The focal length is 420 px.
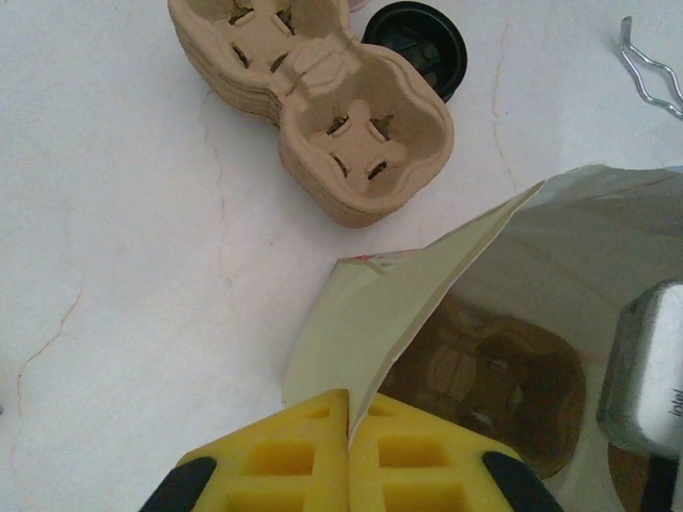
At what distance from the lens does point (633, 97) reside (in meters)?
0.43

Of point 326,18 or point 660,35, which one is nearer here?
point 326,18

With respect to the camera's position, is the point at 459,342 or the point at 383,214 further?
the point at 459,342

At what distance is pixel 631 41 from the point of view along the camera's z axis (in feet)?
1.43

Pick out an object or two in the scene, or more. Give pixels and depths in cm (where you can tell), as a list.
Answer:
- desk [129, 268]: 31.8 cm
- pale green paper bag [374, 321]
- black lid [418, 45]: 35.9 cm

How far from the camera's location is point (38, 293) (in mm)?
305

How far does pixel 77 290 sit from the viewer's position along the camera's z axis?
30.9 centimetres

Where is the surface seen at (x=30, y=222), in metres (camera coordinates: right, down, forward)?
(-0.233, -0.025, 0.311)

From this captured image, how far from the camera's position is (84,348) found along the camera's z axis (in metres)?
0.30

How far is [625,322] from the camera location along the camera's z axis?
0.11 meters

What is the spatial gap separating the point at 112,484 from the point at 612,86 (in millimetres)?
566

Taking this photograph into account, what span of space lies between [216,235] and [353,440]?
28.7 cm

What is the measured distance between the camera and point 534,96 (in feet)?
1.33

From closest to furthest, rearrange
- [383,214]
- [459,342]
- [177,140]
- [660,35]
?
[383,214] < [459,342] < [177,140] < [660,35]

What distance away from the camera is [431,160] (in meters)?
0.29

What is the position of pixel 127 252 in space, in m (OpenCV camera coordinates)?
(-0.164, -0.002, 0.320)

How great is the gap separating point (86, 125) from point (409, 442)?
36.1 centimetres

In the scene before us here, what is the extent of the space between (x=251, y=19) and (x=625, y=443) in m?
0.34
